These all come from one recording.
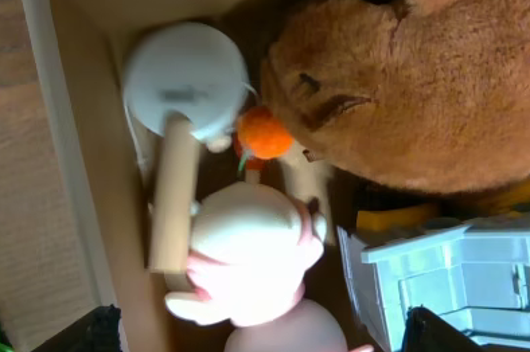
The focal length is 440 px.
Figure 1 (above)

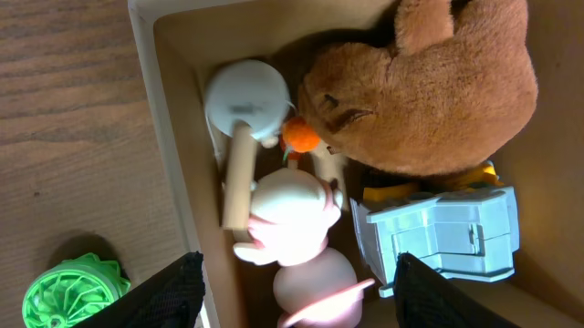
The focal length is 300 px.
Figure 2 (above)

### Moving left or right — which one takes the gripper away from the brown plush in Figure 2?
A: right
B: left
B

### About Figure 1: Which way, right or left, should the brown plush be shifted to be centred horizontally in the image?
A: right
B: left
B

